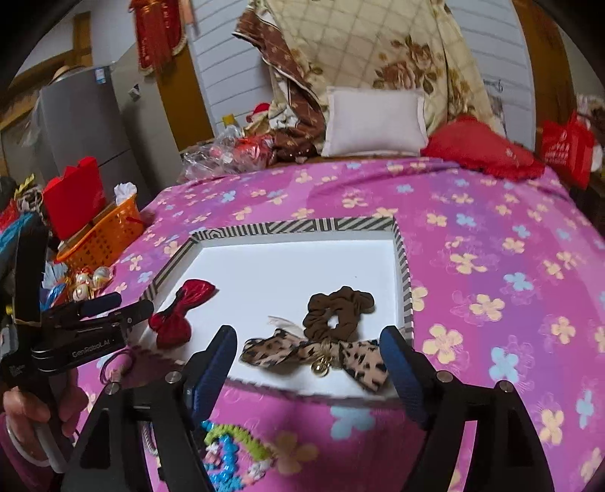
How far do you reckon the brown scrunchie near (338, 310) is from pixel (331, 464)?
They're about 0.129 m apart.
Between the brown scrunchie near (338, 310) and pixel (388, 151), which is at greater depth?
Pixel (388, 151) is the more distant one.
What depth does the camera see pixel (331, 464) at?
That's 0.126 m.
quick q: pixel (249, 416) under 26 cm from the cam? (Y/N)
Y.
